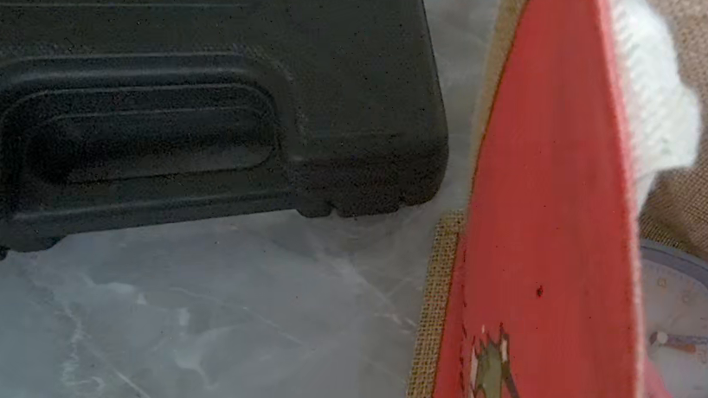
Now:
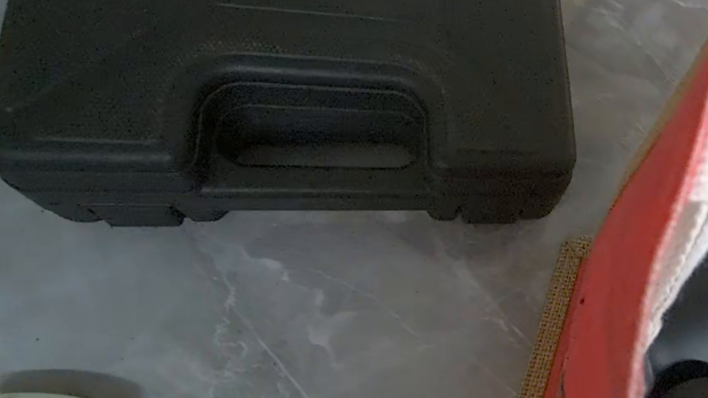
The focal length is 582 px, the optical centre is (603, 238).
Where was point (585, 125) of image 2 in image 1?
[466, 99]
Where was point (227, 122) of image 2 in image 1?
[36, 137]
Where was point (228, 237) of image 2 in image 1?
[66, 265]
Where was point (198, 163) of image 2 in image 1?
[3, 187]
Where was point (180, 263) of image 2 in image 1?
[11, 301]
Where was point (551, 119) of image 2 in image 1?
[415, 97]
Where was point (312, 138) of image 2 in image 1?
[151, 145]
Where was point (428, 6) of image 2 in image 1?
out of view
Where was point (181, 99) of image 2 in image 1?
out of view
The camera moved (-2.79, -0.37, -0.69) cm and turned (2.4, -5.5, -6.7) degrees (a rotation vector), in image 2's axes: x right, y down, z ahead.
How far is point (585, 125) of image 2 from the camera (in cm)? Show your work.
Match in image 1: (466, 99)
Lens distortion: small, but non-square pixels can throw off triangulation
Depth ≈ 36.2 cm
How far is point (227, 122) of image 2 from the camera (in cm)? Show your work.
Match in image 1: (36, 137)
Lens distortion: small, but non-square pixels can throw off triangulation
Depth ≈ 25.8 cm
